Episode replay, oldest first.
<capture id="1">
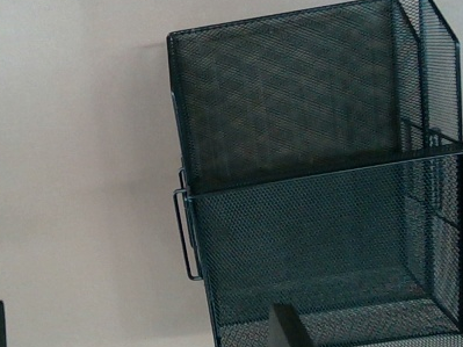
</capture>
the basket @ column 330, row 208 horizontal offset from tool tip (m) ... right 0.204
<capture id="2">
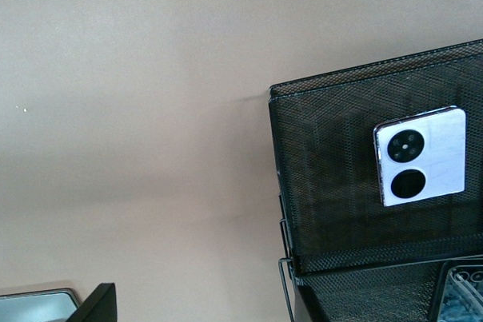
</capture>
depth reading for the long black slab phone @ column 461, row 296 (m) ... 0.275
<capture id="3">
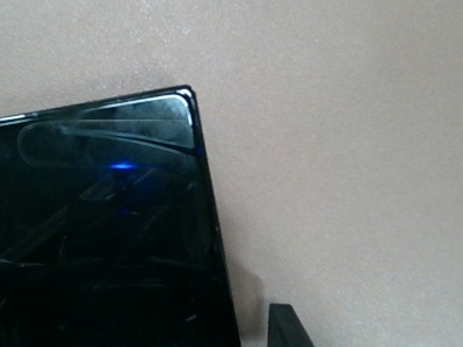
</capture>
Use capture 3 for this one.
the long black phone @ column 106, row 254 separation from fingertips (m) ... 0.047
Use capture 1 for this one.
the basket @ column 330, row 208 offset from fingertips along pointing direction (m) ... 0.365
